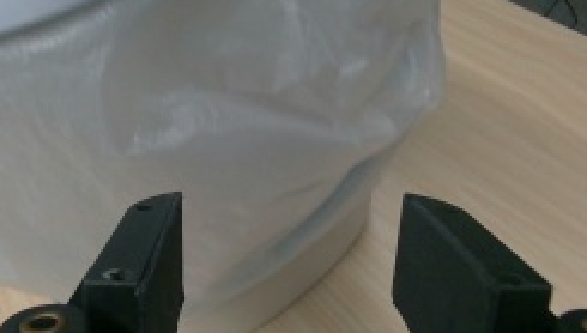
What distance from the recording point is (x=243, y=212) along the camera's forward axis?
0.164m

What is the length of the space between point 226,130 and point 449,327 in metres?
0.079

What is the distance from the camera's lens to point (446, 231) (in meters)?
0.089

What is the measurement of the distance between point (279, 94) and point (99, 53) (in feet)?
0.164

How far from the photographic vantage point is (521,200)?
34.9cm

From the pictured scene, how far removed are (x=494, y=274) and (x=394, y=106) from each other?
11.0 centimetres

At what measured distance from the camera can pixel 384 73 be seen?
0.169 metres

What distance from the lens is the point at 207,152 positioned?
0.463ft

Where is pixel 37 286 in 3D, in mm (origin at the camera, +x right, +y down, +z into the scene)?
(-97, 45, 186)

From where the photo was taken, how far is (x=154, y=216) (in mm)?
91

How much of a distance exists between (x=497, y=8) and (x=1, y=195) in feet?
1.420

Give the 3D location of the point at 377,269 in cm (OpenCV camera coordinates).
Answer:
(5.1, 6.4, 32.8)

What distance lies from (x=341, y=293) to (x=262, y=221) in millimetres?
163

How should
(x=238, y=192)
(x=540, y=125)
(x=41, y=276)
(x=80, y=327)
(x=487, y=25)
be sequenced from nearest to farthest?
(x=80, y=327) < (x=238, y=192) < (x=41, y=276) < (x=540, y=125) < (x=487, y=25)

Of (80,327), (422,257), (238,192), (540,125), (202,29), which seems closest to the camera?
(80,327)

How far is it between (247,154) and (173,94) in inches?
1.17

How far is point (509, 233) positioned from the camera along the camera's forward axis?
336mm

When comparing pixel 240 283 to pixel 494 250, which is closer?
pixel 494 250

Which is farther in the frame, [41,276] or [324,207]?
[324,207]

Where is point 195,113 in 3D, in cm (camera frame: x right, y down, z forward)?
(-2.6, -1.4, 13.4)

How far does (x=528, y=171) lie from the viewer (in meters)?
0.363

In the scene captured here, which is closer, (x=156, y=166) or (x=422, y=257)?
(x=422, y=257)

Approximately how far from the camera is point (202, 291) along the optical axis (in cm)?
21.0
